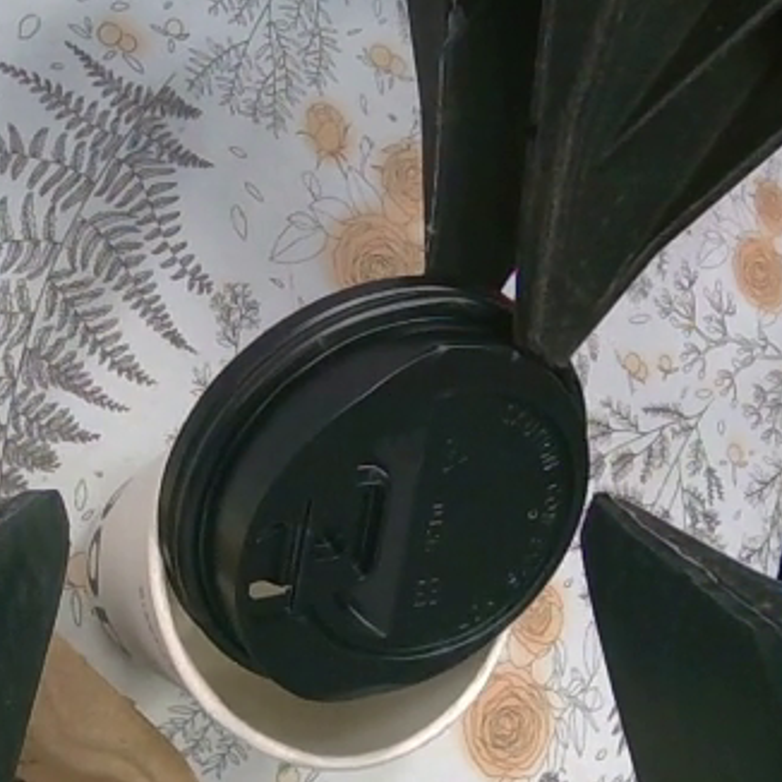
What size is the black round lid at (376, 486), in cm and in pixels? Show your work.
Actual span: about 7.7 cm
Endpoints: (218, 645), (515, 348)
Apparent span = sqrt((515 - 218)^2 + (645 - 348)^2) = 420 px
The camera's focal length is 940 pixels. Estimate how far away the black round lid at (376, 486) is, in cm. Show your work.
Depth = focal length * actual span / apparent span = 940 * 7.7 / 420 = 17.2 cm
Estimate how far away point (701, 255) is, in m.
0.440
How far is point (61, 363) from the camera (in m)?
0.288
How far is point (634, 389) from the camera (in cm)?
40.2
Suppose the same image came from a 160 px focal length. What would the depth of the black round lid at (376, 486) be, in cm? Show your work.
Depth = focal length * actual span / apparent span = 160 * 7.7 / 420 = 2.9 cm
